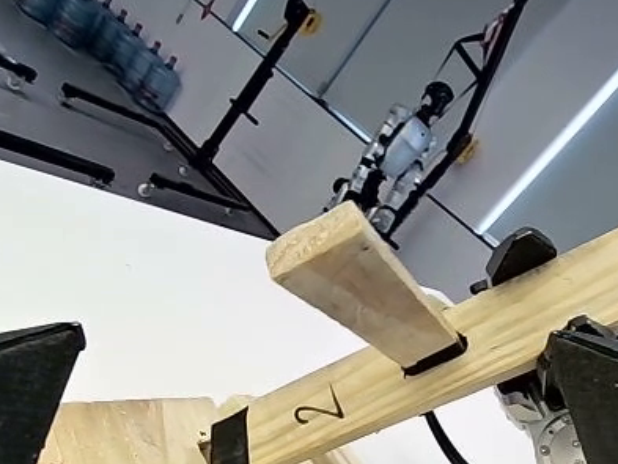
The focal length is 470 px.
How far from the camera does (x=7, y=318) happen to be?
293 millimetres

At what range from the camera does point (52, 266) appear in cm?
36.3

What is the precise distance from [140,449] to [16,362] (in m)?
0.19

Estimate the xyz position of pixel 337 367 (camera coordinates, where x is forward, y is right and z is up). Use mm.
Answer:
(230, 14, -67)

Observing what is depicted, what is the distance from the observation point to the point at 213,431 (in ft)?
0.84

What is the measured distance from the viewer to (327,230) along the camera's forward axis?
4.64 inches

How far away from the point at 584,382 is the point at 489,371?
119 millimetres

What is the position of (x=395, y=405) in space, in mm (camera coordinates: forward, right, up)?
(206, 39, -78)

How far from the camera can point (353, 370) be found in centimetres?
22.3

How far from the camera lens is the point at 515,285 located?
0.20m

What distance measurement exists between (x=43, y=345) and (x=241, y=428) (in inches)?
7.27

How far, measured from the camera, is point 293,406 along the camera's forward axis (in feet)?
0.76

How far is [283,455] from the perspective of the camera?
0.736 feet

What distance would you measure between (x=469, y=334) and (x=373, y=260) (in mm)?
101

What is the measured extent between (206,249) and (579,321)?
457 millimetres

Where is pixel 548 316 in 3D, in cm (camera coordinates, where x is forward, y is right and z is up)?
(18.8, 9.7, -3.4)

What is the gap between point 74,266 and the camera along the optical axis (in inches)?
14.98
